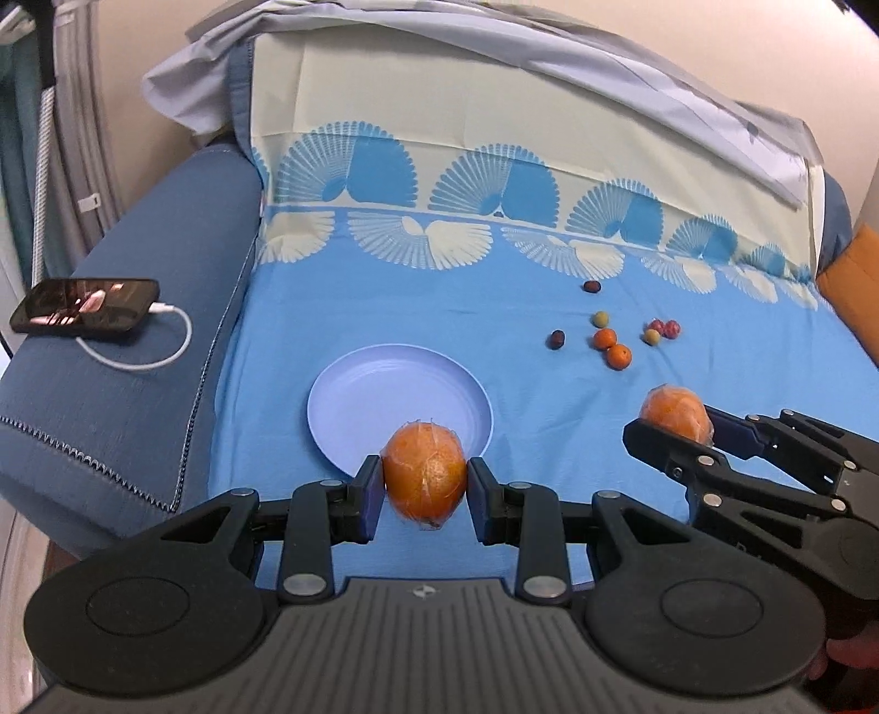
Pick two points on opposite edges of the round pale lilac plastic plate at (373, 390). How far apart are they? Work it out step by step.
Actual span ≈ 20.0 cm
Opposite edges: (308, 419), (484, 392)
Span in pixels = √((484 - 308)² + (419 - 392)²) = 178 px
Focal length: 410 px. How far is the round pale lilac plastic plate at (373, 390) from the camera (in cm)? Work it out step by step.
Distance = focal length × actual span / span in pixels = 410 × 20.0 / 178 = 46.1 cm
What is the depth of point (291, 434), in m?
0.417
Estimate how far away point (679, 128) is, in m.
0.670
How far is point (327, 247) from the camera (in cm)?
68.5
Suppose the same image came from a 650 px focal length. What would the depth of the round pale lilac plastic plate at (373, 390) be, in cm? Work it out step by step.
Distance = focal length × actual span / span in pixels = 650 × 20.0 / 178 = 73.0 cm
